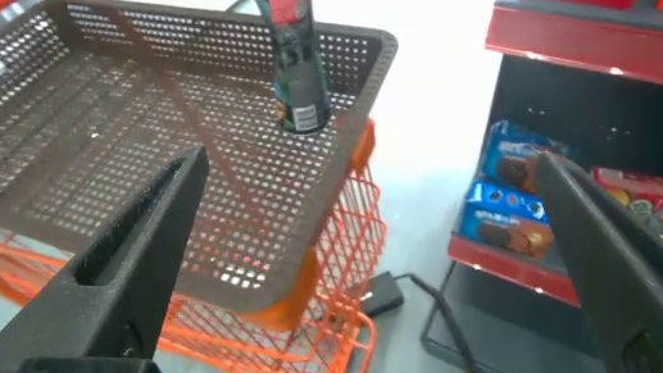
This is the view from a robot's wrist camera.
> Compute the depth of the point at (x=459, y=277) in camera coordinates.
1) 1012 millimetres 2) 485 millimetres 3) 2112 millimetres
1
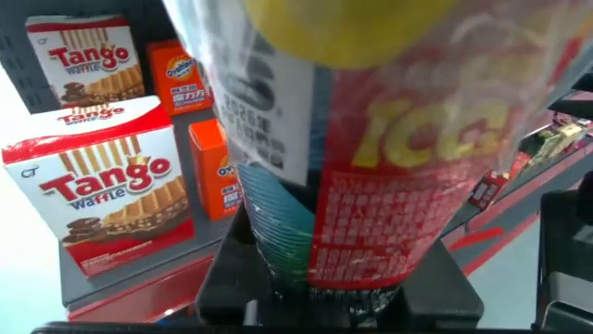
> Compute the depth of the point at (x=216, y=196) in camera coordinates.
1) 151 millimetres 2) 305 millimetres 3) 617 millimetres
2
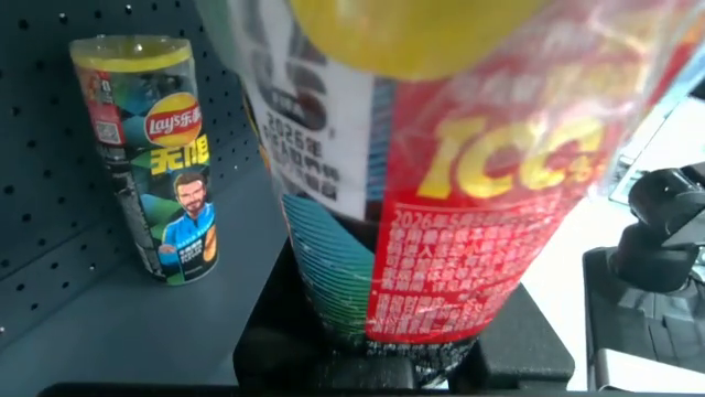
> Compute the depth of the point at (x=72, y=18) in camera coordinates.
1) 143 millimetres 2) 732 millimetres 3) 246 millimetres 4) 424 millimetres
3
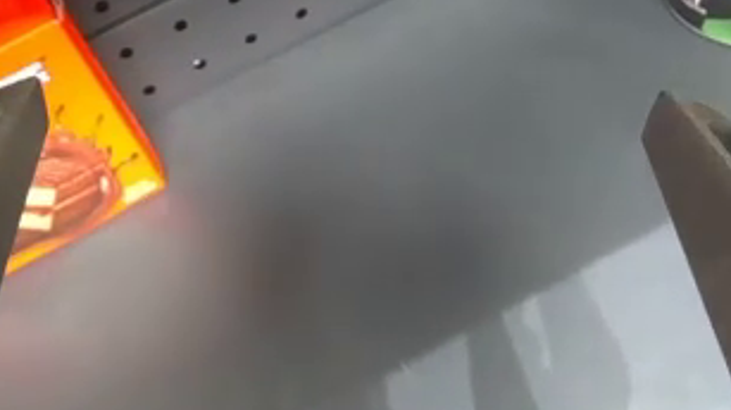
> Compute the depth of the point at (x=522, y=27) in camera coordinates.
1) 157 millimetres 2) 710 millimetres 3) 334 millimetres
3
